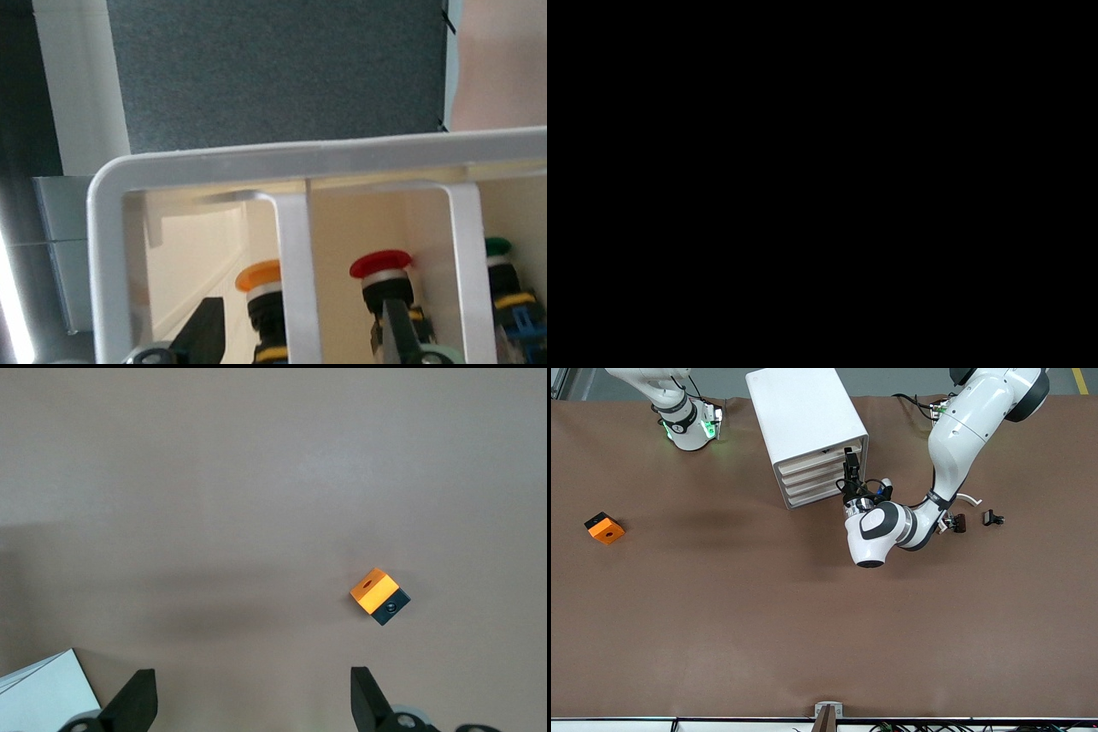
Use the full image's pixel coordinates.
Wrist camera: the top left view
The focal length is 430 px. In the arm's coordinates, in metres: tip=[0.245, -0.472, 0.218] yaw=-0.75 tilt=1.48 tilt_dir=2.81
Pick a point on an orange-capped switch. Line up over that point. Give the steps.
Orange-capped switch: at (258, 280)
Spot straight below the gripper: (466, 317)
Gap right in the picture: about -0.057 m
Gap up in the picture: about -0.023 m, after correcting for the viewing angle (in raw pixels, the point is above the landing spot)
Picture right, in the arm's axes = (cos(yaw), sin(yaw)) = (cos(-0.75), sin(-0.75)) = (0.732, -0.682)
Picture up, in the arm's axes = (-sin(yaw), cos(yaw)) = (0.682, 0.732)
Move = gap right * picture right + gap up * picture up = -0.057 * (0.732, -0.682) + (-0.023) * (0.682, 0.732) = (-0.057, 0.022) m
New position = tip + move = (0.245, -0.472) + (-0.057, 0.022) = (0.188, -0.450) m
Length of the move = sqrt((-0.057)^2 + 0.022^2) = 0.061 m
Lined up before the move (within 0.02 m)? 0.061 >= 0.02, so no
